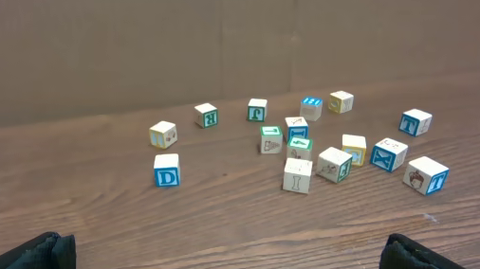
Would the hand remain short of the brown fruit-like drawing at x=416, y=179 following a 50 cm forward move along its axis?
Nope
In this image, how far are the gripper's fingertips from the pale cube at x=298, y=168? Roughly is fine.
29 cm
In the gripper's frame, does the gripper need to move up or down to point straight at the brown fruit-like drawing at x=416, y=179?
Down
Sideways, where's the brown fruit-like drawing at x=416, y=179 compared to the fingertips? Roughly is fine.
Right 24 cm
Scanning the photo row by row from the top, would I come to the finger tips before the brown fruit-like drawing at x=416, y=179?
Nope
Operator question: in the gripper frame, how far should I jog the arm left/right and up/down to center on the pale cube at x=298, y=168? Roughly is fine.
Right 10 cm, down 12 cm
